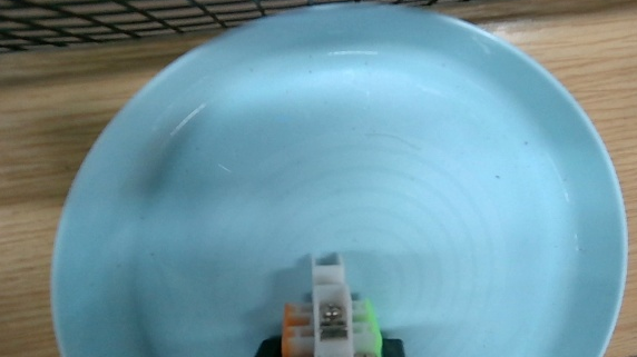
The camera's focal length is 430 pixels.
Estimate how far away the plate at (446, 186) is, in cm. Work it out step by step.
Real size: about 18.2 cm
Opposite edges: (63, 211), (626, 218)
Size in pixels = sqrt((626 - 63)^2 + (218 - 211)^2) = 563 px
Distance = focal length * real size / size in pixels = 430 * 18.2 / 563 = 13.9 cm
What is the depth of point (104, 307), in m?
0.135
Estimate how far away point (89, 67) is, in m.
0.128
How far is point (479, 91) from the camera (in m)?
0.143
